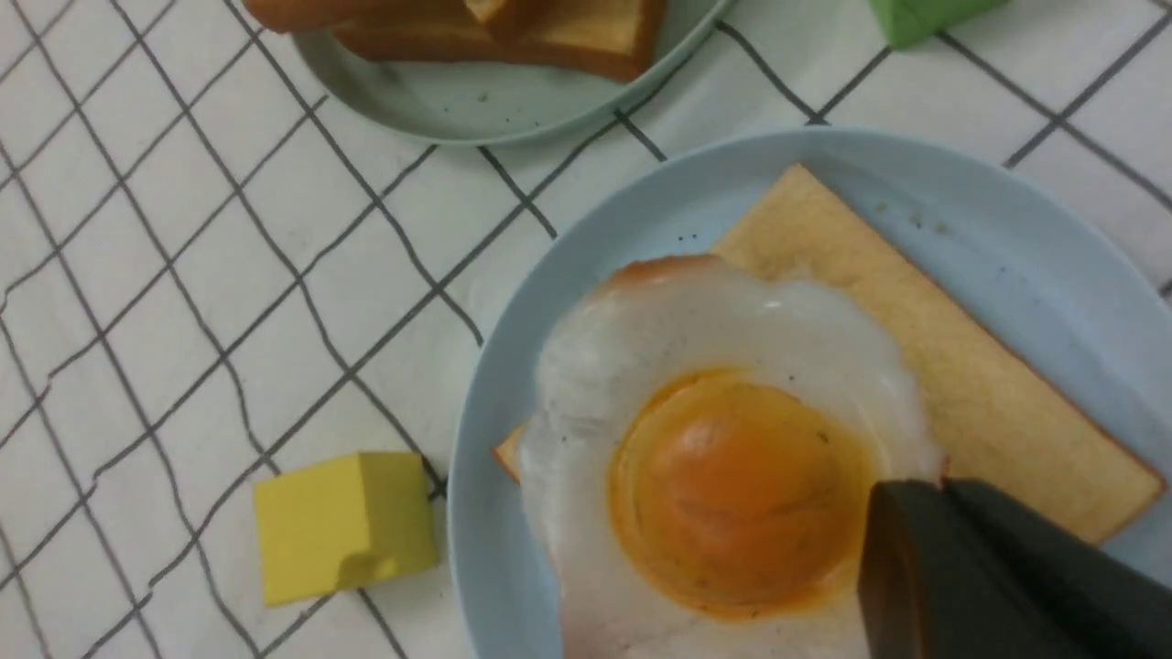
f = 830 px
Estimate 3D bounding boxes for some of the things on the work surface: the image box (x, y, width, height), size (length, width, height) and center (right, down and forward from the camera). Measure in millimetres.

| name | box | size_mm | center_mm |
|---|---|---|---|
| yellow cube | [254, 452, 185, 154] | [41, 36, 35] | [-71, 61, 257] |

